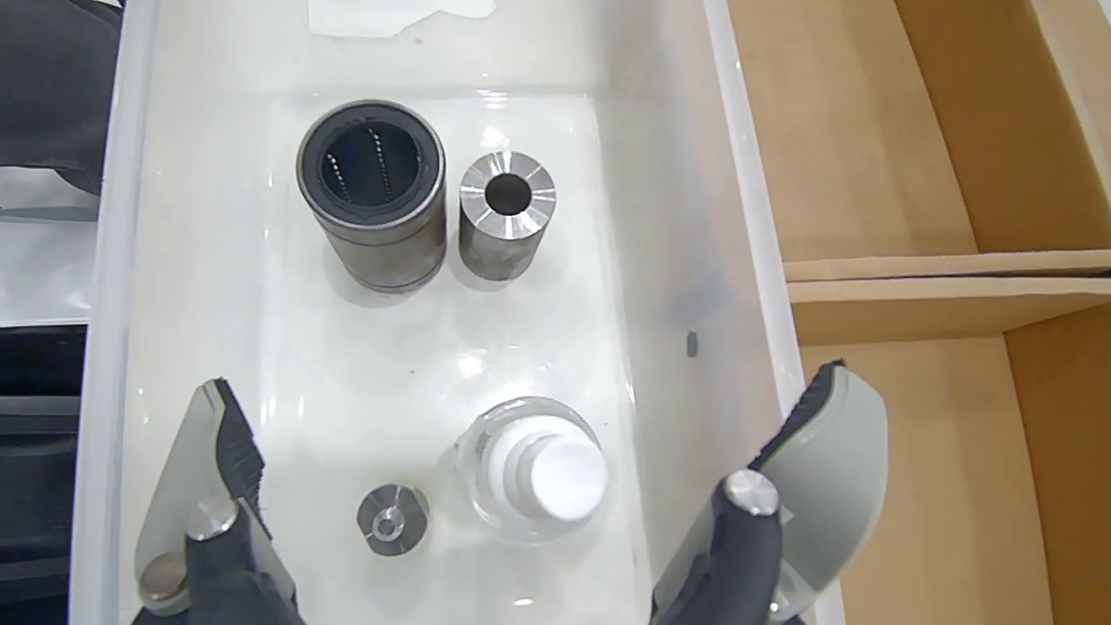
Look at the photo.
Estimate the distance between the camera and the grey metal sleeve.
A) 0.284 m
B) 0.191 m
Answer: B)
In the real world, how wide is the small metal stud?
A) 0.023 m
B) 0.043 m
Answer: A)
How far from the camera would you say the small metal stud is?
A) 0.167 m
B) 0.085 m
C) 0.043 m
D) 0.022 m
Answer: A)
